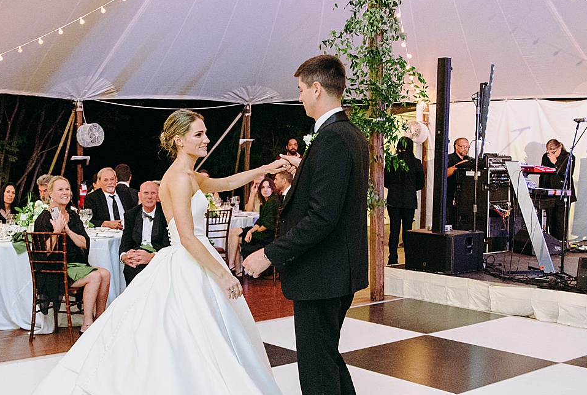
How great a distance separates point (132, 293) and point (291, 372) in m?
1.68

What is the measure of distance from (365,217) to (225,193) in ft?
30.5

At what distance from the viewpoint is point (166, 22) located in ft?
30.1

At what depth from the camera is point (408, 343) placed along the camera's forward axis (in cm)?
548

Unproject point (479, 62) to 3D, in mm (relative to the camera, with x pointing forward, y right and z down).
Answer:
(10748, 2421, -1758)

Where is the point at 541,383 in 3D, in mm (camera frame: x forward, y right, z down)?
(4569, 1374, 1032)

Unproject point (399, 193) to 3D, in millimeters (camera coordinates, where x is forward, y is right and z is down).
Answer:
(9103, 1172, -46)

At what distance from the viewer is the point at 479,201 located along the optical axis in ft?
30.2

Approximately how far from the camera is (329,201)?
2872 mm

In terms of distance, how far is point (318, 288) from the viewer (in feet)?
9.67

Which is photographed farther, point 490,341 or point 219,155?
point 219,155

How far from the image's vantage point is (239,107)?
16210 mm

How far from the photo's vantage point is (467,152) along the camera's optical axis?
386 inches

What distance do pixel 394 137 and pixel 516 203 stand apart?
3611 mm

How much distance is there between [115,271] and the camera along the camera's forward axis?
20.8 ft

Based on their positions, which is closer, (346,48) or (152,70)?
(346,48)

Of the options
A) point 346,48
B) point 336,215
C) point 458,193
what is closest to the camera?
point 336,215

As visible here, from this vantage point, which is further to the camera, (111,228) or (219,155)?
(219,155)

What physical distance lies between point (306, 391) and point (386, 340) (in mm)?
2623

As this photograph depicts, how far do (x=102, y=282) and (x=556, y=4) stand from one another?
6.00 meters

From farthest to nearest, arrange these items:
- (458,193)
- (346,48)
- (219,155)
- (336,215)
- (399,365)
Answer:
1. (219,155)
2. (458,193)
3. (346,48)
4. (399,365)
5. (336,215)

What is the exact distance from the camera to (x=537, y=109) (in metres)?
11.7

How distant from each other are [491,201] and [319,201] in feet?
21.9
